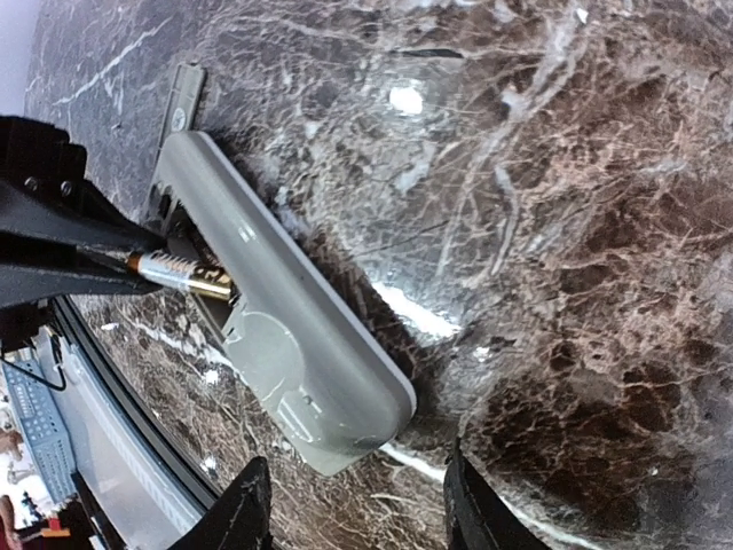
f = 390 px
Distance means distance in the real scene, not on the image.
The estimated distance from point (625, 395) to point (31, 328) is 23 centimetres.
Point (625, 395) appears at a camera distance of 8 centimetres.
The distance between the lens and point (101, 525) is 53 centimetres.
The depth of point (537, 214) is 8 centimetres.
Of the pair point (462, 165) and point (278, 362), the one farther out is point (278, 362).
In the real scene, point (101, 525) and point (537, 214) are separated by 84 centimetres, point to point.
